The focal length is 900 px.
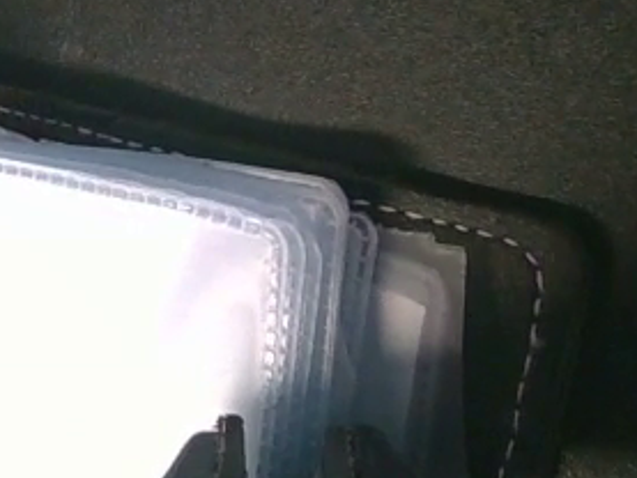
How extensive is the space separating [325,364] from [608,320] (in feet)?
0.089

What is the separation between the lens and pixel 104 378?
105 mm

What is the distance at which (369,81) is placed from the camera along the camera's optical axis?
0.095 metres

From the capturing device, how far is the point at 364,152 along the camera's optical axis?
9.7 centimetres

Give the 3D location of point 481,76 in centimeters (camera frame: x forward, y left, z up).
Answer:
(8.9, -1.6, 1.6)

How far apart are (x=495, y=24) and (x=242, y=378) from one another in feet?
0.143

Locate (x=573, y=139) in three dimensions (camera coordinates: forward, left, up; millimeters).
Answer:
(85, -24, 9)

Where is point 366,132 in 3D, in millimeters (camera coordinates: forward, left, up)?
(96, -5, 11)

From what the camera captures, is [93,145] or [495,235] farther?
[93,145]

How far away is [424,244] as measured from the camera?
0.092m

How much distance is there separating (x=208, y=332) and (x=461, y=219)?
0.029m

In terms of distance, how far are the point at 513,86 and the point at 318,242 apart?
0.024 metres

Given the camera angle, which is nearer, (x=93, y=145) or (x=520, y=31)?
(x=520, y=31)

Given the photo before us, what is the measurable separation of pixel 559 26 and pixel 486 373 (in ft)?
0.113

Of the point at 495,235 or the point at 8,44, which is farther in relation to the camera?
the point at 8,44

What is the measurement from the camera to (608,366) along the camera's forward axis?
0.286 ft

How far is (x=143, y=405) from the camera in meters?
0.102

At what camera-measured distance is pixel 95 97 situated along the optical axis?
115 millimetres

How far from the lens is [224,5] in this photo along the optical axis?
103mm

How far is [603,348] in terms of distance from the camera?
0.087 metres
